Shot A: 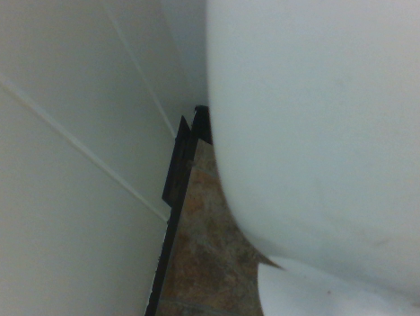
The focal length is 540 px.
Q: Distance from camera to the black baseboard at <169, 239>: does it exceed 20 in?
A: yep
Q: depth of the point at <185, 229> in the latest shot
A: It's 36 in away.
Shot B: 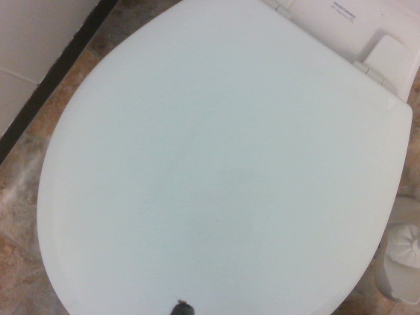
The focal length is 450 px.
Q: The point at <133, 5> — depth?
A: 31 in or so.
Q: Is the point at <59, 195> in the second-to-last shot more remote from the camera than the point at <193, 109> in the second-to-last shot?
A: nope
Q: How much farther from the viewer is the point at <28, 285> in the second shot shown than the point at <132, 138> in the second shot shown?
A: Depth difference is 16 in.
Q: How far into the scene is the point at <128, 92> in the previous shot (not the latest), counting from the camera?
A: Estimated at 24 in.
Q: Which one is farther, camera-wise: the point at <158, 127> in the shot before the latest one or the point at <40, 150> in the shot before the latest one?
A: It would be the point at <158, 127> in the shot before the latest one.
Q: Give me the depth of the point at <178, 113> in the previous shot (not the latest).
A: Estimated at 31 in.
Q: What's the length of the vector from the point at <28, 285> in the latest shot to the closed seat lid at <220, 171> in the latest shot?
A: approx 22 in
